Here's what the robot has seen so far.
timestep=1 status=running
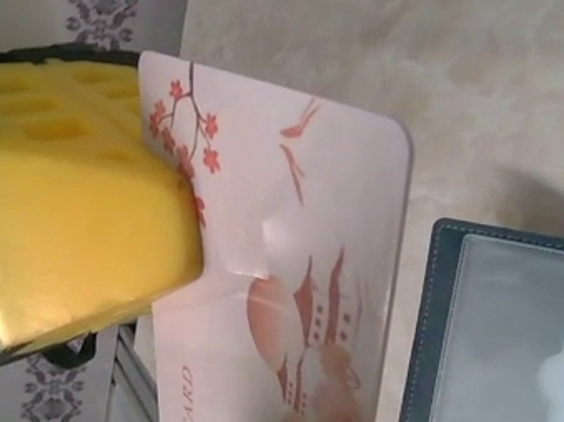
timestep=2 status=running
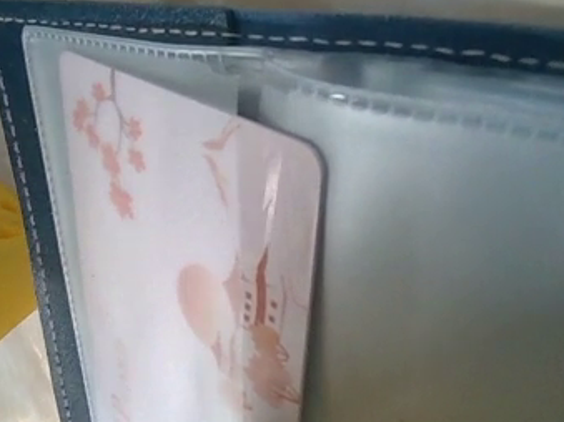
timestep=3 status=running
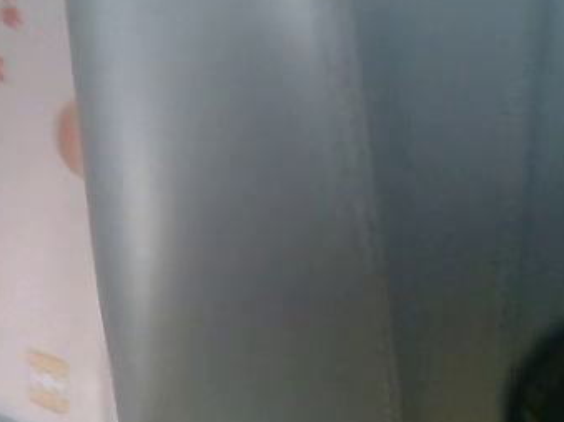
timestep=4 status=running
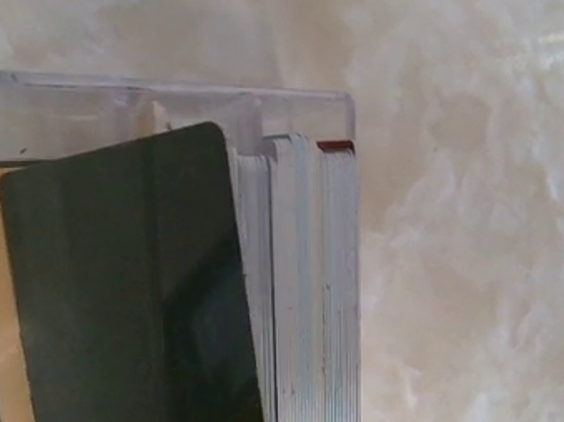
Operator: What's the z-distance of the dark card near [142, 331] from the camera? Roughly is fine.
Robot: 0.10 metres
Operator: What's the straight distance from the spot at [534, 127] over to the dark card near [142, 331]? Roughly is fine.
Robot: 0.24 metres
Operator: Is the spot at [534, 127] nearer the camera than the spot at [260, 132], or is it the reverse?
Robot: The spot at [260, 132]
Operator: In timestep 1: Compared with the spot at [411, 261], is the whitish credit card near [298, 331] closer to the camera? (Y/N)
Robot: Y
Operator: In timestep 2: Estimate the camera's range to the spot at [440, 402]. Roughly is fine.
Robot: 0.08 metres
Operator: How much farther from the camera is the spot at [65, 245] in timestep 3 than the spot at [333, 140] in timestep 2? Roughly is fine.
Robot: 0.03 metres
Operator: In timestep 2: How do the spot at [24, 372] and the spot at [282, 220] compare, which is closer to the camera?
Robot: The spot at [282, 220]
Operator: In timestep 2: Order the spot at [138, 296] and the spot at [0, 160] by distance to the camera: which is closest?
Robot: The spot at [138, 296]
